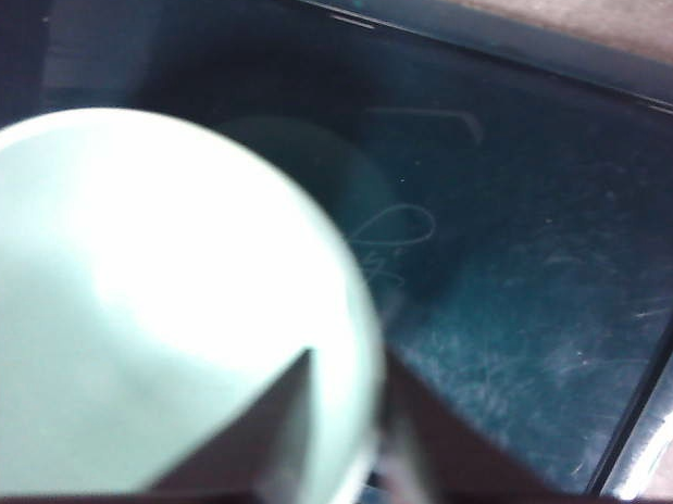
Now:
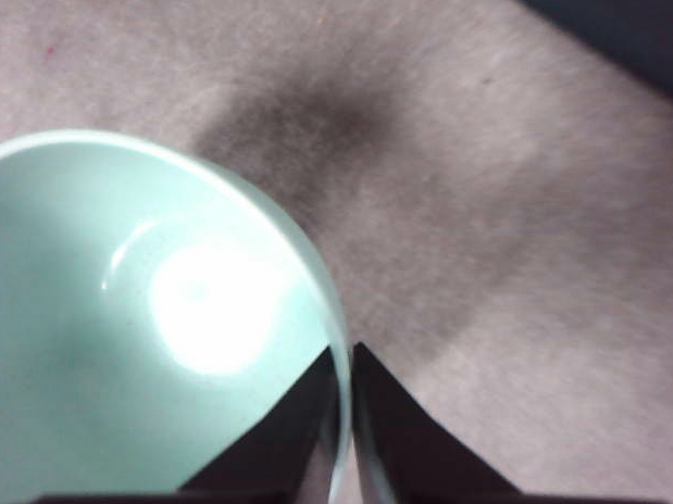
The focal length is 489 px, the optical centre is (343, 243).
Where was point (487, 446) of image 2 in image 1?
out of view
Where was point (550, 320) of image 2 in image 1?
out of view
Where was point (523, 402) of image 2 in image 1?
out of view
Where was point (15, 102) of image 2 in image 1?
out of view
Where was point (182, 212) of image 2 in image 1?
out of view
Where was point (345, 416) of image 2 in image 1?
on the gripper
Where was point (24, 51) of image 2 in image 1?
out of view
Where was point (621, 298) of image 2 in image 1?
out of view
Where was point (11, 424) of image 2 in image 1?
out of view
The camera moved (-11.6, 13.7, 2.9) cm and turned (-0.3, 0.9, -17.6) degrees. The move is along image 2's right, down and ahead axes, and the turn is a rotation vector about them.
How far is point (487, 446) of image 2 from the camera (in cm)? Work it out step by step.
Match in image 1: out of view, so can't triangulate
Depth by eye ≈ 18.0 cm
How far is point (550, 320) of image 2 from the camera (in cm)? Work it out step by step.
Match in image 1: out of view, so can't triangulate
Depth by eye ≈ 16.8 cm
